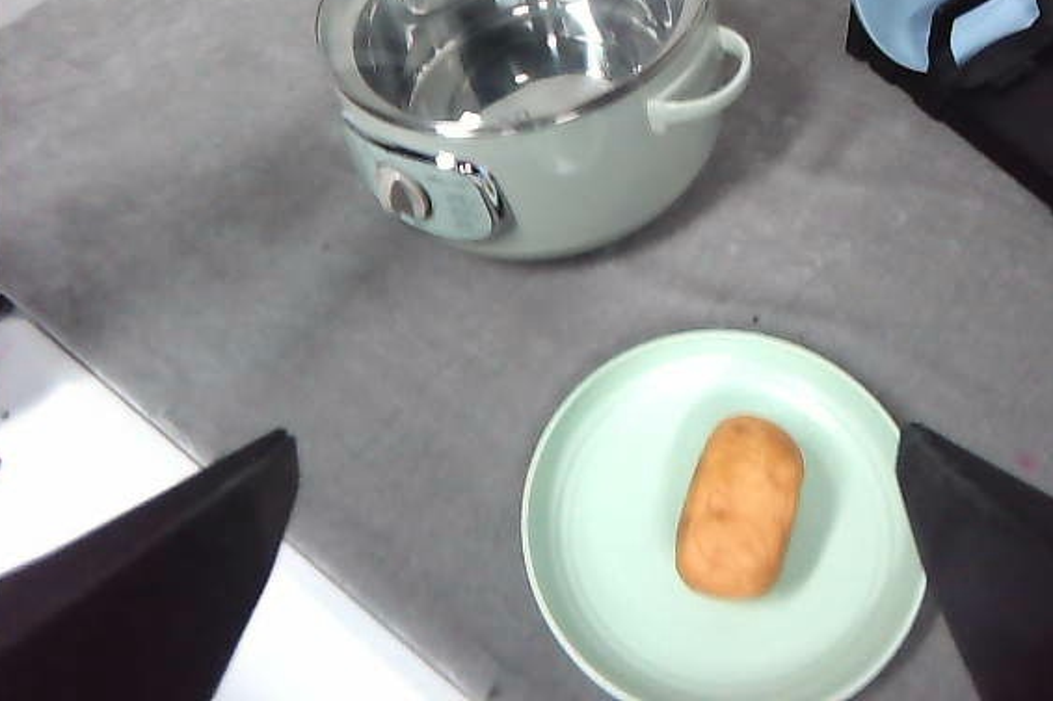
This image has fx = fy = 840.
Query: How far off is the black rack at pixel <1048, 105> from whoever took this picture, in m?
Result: around 0.560 m
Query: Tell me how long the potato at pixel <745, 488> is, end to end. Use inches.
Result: around 3.4 in
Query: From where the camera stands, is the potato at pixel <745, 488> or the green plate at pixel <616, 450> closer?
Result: the potato
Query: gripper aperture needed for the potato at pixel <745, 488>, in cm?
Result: around 4.9 cm
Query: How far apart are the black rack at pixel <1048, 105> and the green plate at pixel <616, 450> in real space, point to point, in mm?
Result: around 368 mm
